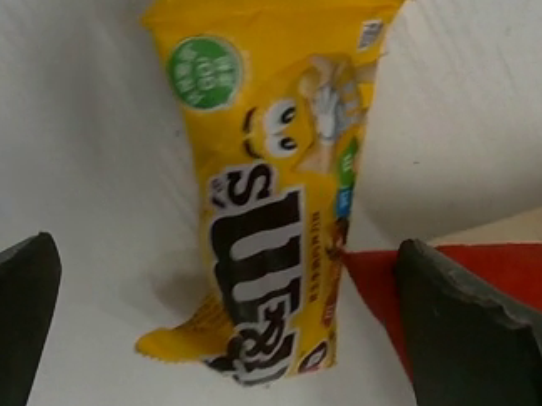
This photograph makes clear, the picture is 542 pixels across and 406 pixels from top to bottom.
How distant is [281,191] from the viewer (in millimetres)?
154

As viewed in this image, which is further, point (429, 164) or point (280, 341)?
point (429, 164)

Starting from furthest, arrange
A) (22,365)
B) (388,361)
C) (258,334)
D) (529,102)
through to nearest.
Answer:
(388,361) → (529,102) → (258,334) → (22,365)

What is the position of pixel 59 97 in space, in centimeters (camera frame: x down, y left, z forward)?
(-2.8, 5.5, 16.9)

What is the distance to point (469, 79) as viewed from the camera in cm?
17.8

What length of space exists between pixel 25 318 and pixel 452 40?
0.12 meters

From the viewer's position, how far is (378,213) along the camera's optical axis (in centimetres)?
19.7

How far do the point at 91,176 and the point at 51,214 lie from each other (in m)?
0.02

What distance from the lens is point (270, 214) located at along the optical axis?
15.5cm

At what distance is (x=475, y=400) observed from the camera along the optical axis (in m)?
0.10

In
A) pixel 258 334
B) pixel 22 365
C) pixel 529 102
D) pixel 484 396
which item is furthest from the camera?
pixel 529 102

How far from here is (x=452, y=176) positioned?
19.3cm

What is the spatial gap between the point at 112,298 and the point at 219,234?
0.07 m

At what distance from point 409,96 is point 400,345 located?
0.07 m

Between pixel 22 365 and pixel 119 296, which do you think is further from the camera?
pixel 119 296

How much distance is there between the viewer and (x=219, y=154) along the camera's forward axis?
14.3 centimetres

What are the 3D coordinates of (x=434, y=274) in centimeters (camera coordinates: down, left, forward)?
(1.3, -3.0, 12.1)

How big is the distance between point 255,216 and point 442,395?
0.192ft

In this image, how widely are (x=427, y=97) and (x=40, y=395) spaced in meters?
0.16

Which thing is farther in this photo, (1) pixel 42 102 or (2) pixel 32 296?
(1) pixel 42 102

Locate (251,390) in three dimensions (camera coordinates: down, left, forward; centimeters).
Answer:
(6.4, 0.7, 22.7)

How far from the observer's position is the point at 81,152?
6.98 inches

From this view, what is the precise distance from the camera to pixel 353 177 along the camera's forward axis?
0.17 meters
